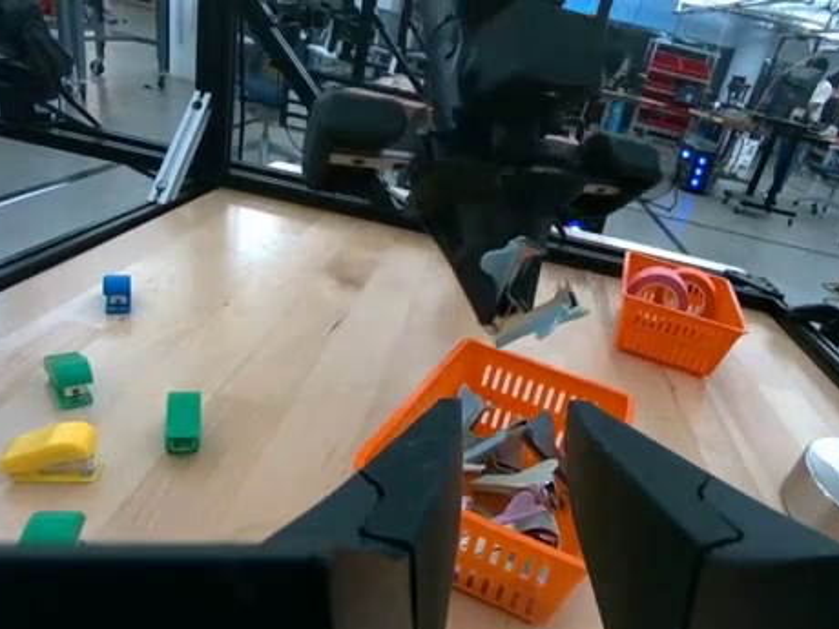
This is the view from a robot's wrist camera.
Looking down the gripper's axis, how far ahead of the tips is the yellow stapler? Measure in millimeters.
136 millimeters.
Which way must you shift to be aligned with the yellow stapler: left or right?
Left.
My hand camera: how far up or down to the yellow stapler from my aim? Measure in millimeters.
Down 95 millimeters.
